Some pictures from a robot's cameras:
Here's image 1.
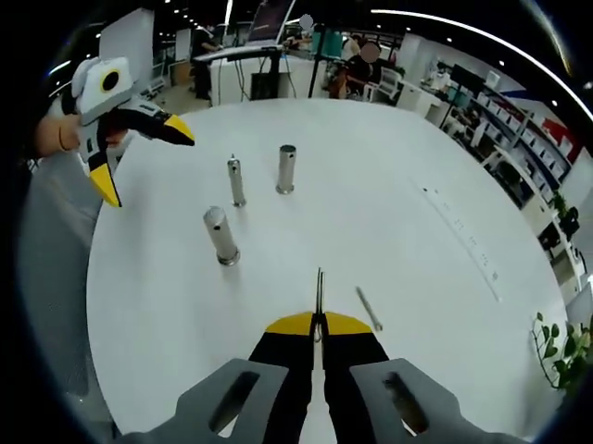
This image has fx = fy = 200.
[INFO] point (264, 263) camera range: 0.20 metres
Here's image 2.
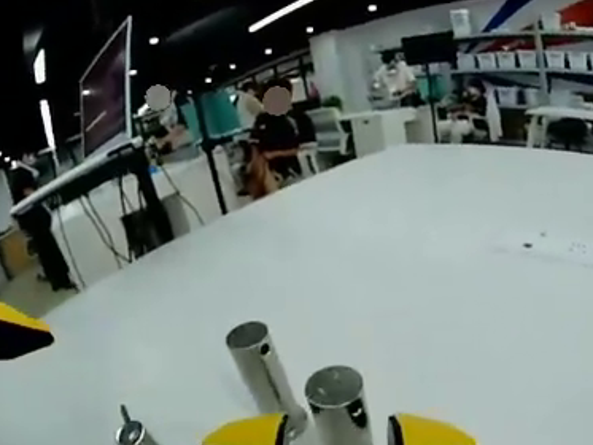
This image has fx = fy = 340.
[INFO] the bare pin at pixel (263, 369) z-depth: 0.13 metres
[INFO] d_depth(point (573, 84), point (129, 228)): 1.16 metres
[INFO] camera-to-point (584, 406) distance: 0.10 metres
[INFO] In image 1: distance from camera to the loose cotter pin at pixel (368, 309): 0.18 metres
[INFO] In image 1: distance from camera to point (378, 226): 0.25 metres
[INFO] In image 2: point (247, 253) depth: 0.40 metres
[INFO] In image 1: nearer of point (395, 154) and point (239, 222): Point (239, 222)
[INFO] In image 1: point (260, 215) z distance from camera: 0.24 metres
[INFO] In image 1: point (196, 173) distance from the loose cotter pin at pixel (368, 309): 0.30 metres
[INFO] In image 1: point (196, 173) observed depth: 0.27 metres
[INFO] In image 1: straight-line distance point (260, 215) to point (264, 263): 0.07 metres
